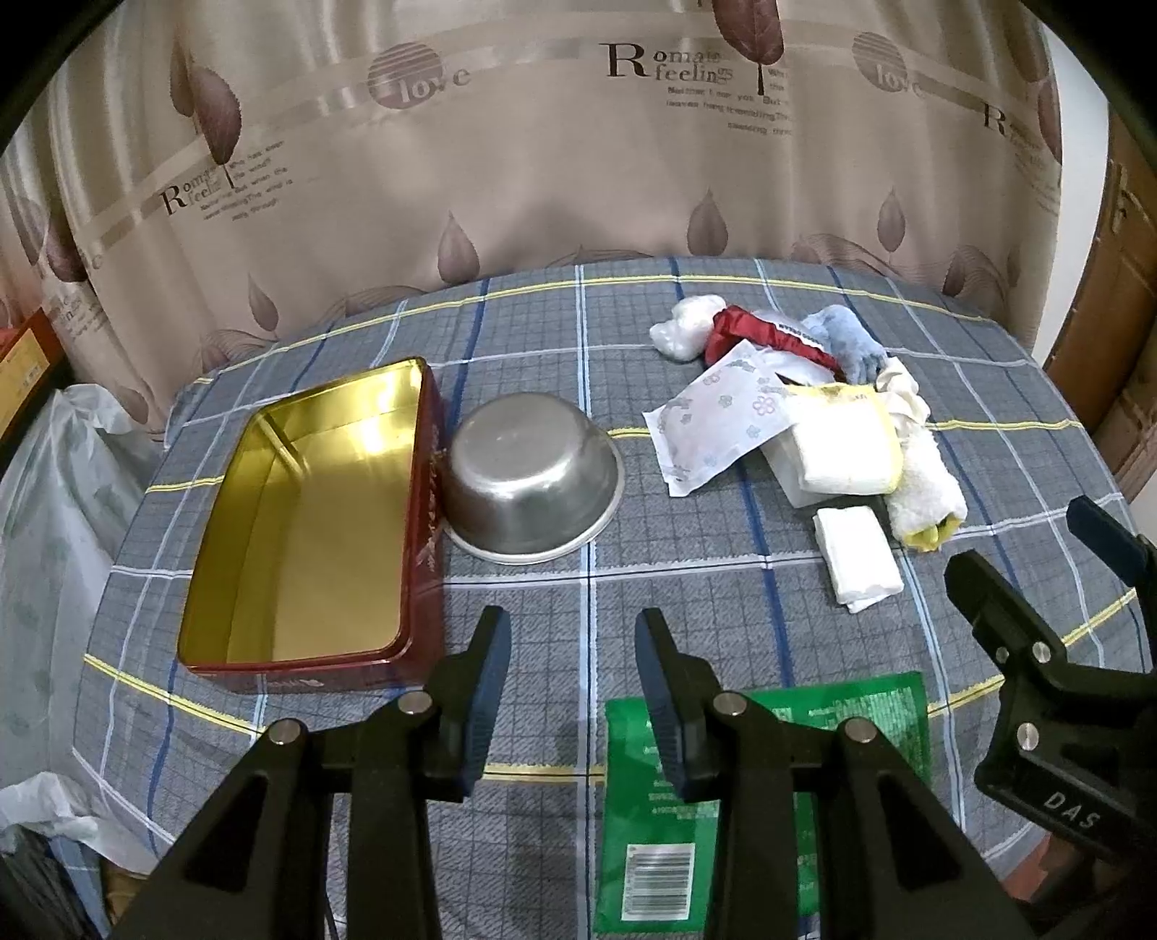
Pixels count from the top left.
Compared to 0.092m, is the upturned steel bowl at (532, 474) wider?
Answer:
yes
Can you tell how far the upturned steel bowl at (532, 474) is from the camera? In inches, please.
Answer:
About 9.7in.
